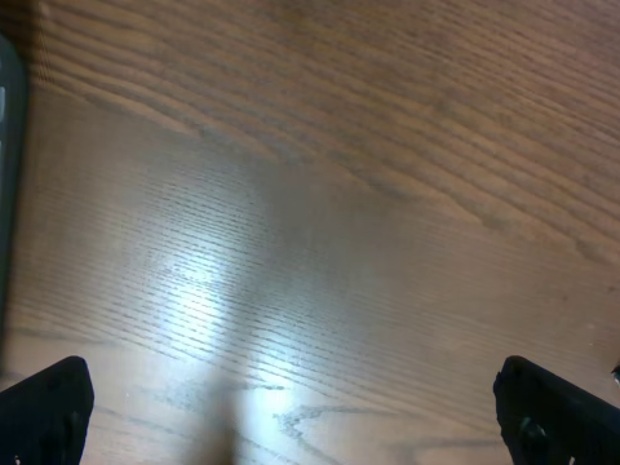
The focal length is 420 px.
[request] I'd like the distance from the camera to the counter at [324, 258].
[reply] 32.8 centimetres
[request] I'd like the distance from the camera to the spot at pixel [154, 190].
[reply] 30.3 centimetres
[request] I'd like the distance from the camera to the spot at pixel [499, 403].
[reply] 9.6 centimetres
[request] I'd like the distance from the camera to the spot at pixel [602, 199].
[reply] 33.0 centimetres
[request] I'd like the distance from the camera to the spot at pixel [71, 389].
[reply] 8.7 centimetres
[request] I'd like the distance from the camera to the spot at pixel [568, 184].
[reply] 32.5 centimetres
